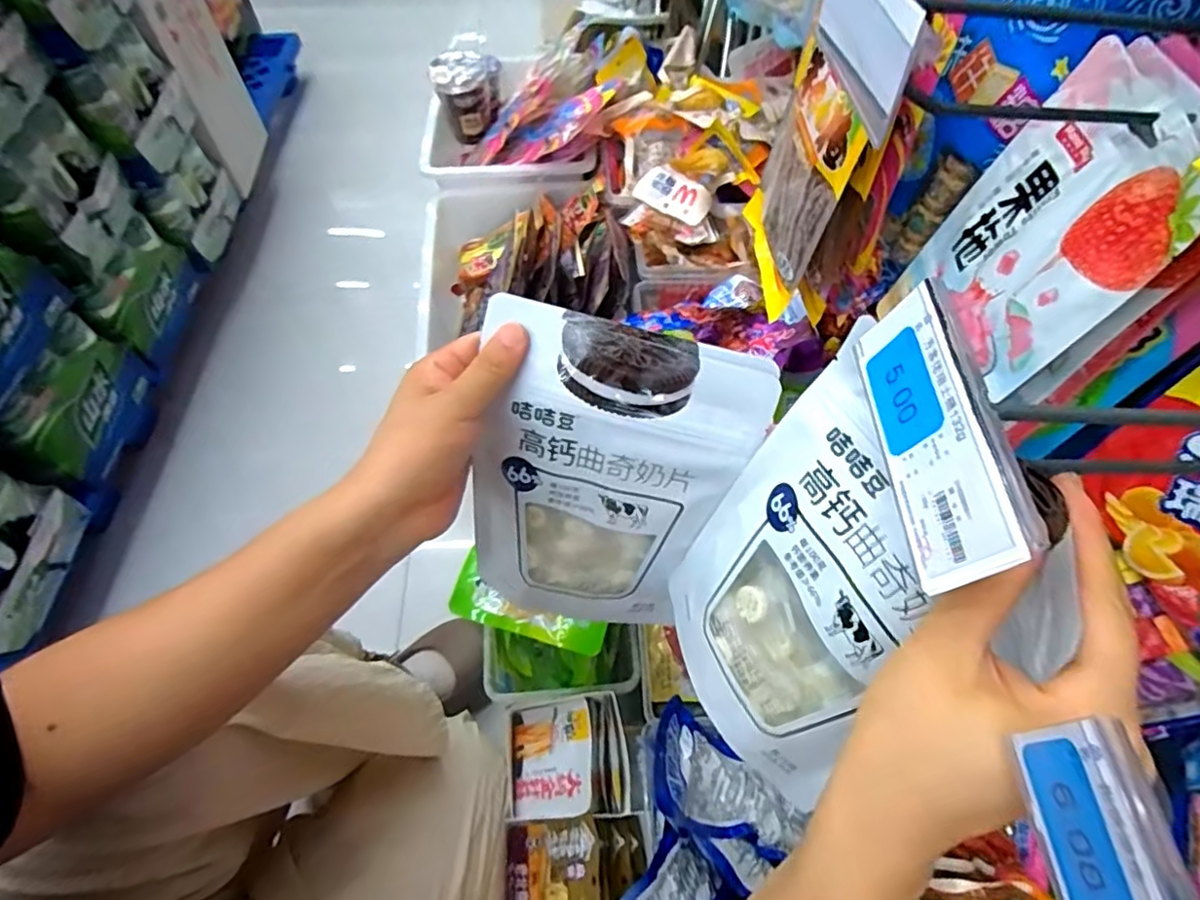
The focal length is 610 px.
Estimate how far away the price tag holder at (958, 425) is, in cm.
20.9
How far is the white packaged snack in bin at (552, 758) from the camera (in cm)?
59.9
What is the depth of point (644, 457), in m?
0.373
